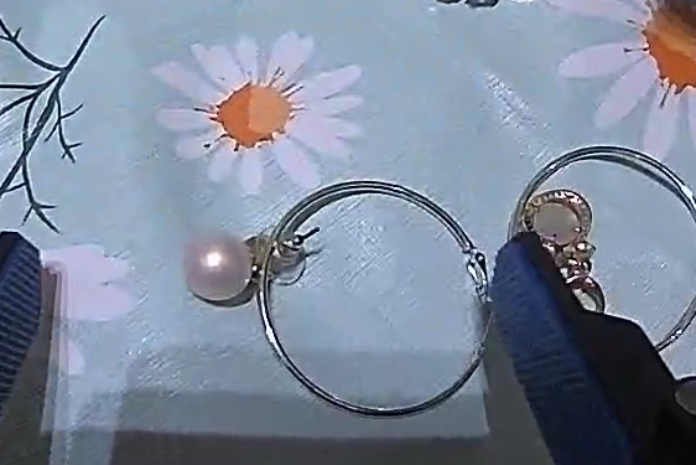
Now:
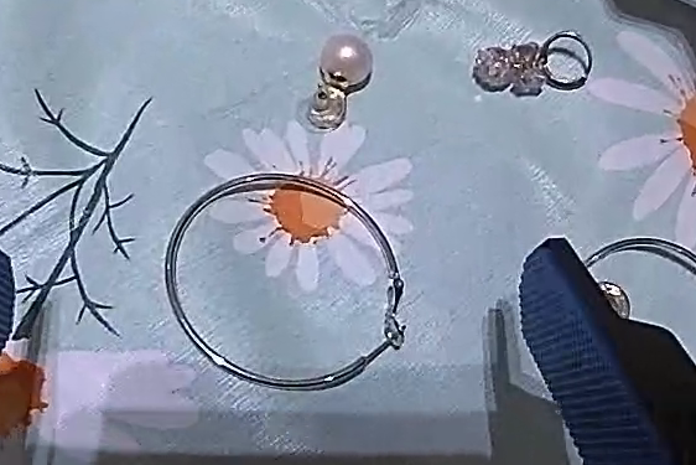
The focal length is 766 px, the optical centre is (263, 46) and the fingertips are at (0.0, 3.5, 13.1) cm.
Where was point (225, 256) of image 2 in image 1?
[169, 160]
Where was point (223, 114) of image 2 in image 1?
[174, 30]
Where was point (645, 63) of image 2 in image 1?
out of view
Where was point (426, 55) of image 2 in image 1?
out of view
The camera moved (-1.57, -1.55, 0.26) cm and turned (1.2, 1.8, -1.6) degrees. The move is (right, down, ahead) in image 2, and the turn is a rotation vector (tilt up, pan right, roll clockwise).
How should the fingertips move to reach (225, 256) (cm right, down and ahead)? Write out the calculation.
Same point in image 1: (169, 160)
Lens distortion: small
Without the rotation = (169, 160) rotated by (-1.2, -1.8, 1.6) degrees = (141, 174)
Parallax in x = 141 - 225 = -84 px
Pixels from centre = 141 - 263 = -122 px
Depth = (focal length * move right - pixels from centre * move ahead) / parallax = (766 * (-1.57) - (-122) * 0.26) / (-84) = (-1202.62 - (-31.72)) / (-84) = -1170.9 / (-84) = 13.9 cm
Right of the camera = (x - centre x) * depth / focal length = (225 - 263) * 13.9 / 766 = -0.7 cm
Down from the camera = (y - centre y) * depth / focal length = (256 - 46) * 13.9 / 766 = 3.8 cm
From the fingertips = (right, down, depth) - fingertips = (-0.7, 3.8, 13.9) - (0.0, 3.5, 13.1) = (-0.7, 0.3, 0.8) cm
Between the fingers? maybe
